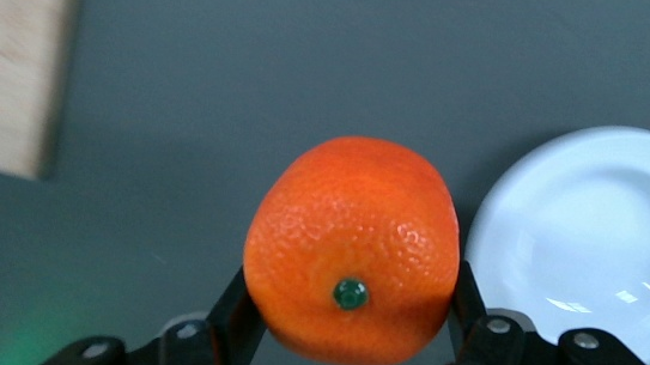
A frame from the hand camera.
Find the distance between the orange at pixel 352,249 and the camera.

11.6 centimeters.

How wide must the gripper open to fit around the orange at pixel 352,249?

6.0 centimeters.

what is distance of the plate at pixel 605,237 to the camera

39.1 centimeters.

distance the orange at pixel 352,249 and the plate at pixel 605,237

34.2 centimeters.

